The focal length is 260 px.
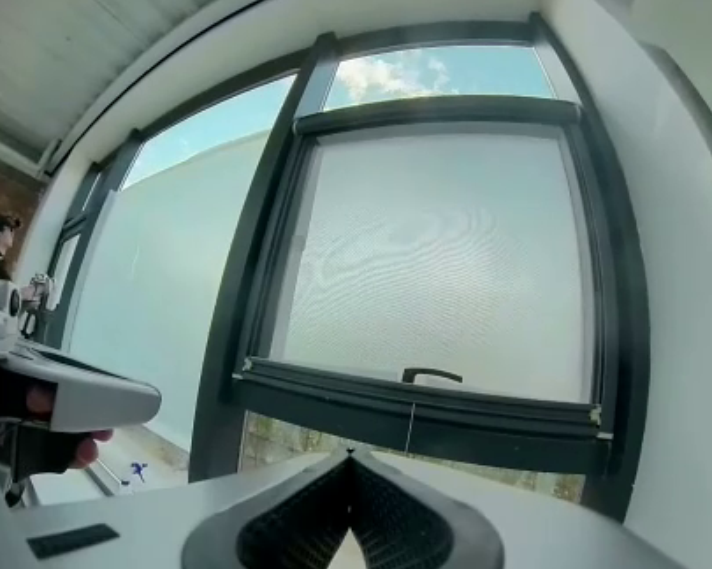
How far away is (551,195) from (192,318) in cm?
113.2

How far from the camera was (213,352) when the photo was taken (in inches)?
23.80

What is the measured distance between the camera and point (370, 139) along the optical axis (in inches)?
32.72

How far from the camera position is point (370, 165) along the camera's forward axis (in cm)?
79.4

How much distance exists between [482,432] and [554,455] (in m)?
0.152

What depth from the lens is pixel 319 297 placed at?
0.693 metres

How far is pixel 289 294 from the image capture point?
0.723 m

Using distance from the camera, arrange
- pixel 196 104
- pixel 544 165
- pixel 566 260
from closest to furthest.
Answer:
pixel 566 260 < pixel 544 165 < pixel 196 104

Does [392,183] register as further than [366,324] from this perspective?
Yes

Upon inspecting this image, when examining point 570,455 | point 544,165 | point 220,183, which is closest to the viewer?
point 570,455

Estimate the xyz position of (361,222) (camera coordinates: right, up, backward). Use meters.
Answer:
(0.015, 0.173, -0.733)

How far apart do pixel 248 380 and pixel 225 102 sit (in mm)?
1516

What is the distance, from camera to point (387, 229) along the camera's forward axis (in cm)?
70.2

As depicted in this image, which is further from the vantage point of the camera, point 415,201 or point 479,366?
point 415,201

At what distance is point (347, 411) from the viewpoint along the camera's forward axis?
505mm

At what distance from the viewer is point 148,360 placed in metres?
0.836

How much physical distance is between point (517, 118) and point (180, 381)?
1.287 metres

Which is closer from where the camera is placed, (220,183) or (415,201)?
(415,201)

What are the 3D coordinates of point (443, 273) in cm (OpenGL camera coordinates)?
(20.9, 3.0, -61.8)

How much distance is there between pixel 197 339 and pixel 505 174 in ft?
3.408

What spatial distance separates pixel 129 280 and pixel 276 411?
108.5cm

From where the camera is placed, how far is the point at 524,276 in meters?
0.559

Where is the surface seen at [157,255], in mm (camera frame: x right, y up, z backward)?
(-862, 149, -1001)
